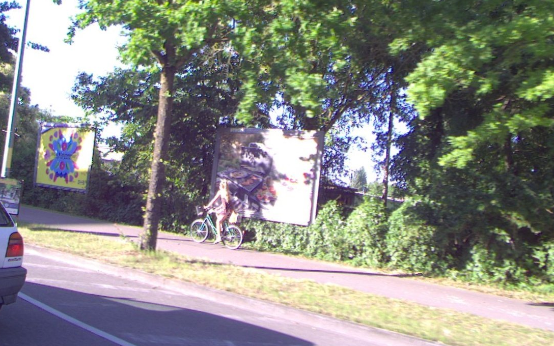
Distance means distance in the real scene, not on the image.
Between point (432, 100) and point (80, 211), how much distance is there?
582 inches

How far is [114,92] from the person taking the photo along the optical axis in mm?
16343

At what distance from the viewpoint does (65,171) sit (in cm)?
2109

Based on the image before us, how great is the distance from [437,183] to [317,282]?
5018 mm

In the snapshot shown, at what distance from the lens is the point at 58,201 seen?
2146 cm

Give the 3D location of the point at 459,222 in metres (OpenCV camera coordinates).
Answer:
(4.33, 1.15, 12.70)

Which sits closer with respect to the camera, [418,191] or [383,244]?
[383,244]

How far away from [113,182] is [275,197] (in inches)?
274

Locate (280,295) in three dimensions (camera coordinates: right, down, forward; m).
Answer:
(0.04, 1.89, 7.99)

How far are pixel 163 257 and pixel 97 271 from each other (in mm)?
1588

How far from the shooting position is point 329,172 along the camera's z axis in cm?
2304

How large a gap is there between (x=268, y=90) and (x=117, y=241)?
20.4 feet

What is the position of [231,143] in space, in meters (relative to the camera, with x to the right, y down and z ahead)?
(-1.58, -0.96, 17.13)

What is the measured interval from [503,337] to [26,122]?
1189 inches

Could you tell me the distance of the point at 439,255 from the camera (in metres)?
13.8

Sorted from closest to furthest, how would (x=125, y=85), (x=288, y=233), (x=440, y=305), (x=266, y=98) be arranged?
(x=266, y=98), (x=440, y=305), (x=288, y=233), (x=125, y=85)

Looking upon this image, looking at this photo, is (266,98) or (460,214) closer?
(266,98)

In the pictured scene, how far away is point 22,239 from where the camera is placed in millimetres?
4046

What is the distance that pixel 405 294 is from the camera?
10.1 metres

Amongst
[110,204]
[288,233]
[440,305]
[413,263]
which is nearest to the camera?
[440,305]

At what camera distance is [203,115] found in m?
17.1

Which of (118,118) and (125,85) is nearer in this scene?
(125,85)

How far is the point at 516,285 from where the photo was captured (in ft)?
41.2
